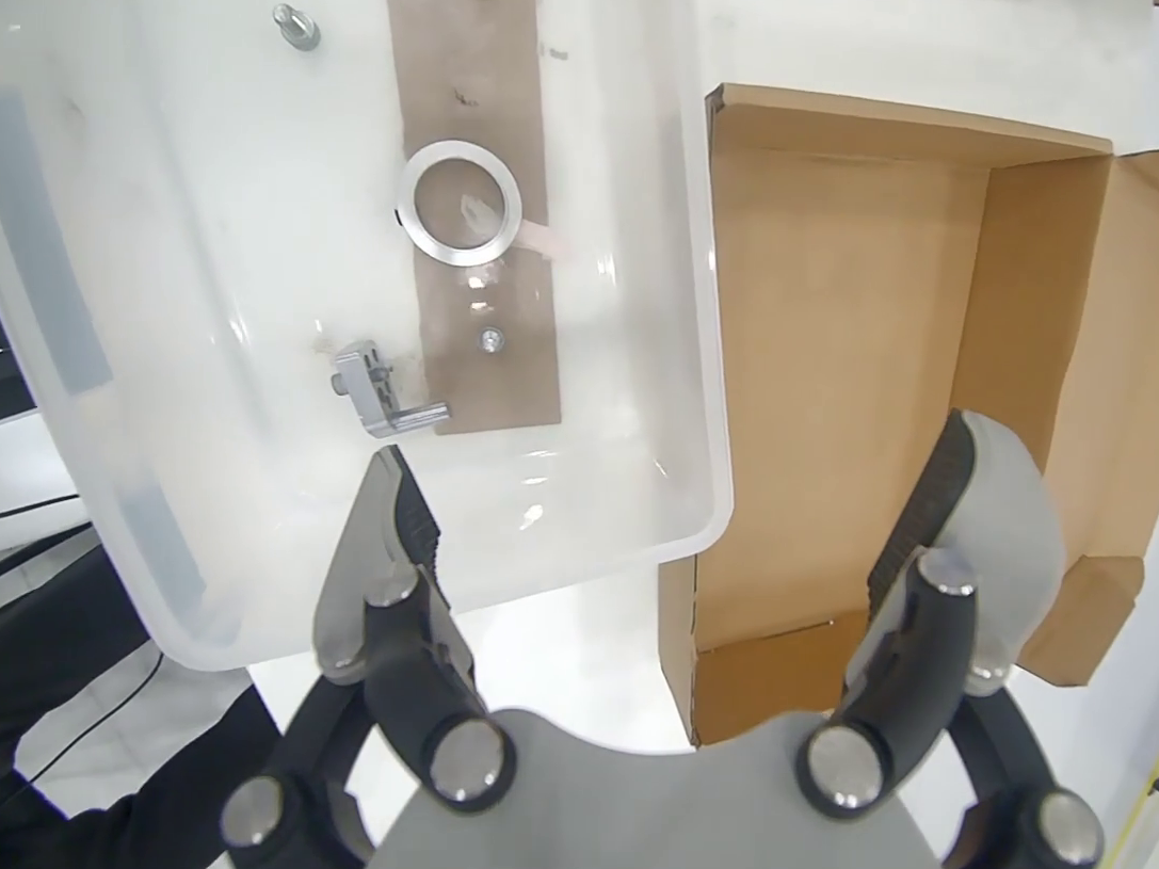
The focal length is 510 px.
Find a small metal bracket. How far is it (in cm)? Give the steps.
Location: (372, 392)
Edge pixels: (334, 357), (419, 429)
Size in the image = sqrt((419 - 334)**2 + (429 - 357)**2) = 111 px
Actual size ~ 4.6 cm
Distance from the camera = focal length * actual size / size in the image = 510 * 4.6 / 111 = 21.1 cm
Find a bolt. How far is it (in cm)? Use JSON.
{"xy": [293, 26], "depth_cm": 17.0}
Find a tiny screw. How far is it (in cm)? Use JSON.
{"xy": [491, 341], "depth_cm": 24.1}
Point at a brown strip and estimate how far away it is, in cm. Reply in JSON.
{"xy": [467, 82], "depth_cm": 20.5}
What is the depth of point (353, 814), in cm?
7.2
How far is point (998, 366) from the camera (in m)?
0.308
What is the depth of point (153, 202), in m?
0.180
